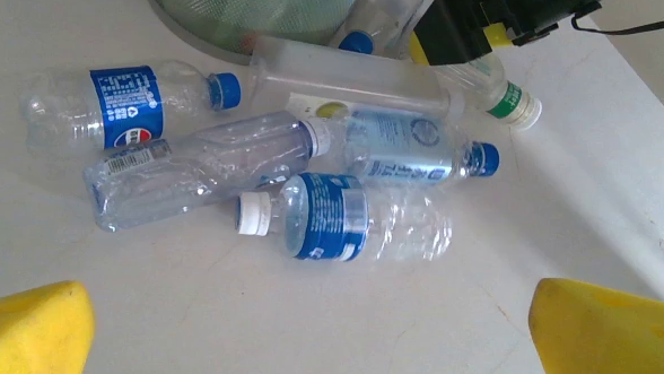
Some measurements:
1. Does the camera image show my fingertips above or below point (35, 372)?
In the camera image, the fingertips are above point (35, 372).
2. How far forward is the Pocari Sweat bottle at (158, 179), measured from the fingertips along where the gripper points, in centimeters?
18.3 cm or so.
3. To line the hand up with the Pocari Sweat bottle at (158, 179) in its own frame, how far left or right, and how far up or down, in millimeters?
The gripper should go 99 mm left and 80 mm down.
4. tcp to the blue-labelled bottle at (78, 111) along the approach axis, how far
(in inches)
Close to 7.9 in.
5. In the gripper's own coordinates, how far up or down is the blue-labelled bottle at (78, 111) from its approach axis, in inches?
You'd move 1.5 in down.
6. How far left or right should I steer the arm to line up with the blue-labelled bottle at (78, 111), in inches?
6.0 in left, roughly.
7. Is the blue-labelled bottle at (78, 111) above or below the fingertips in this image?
In the image, the blue-labelled bottle at (78, 111) is above the fingertips.
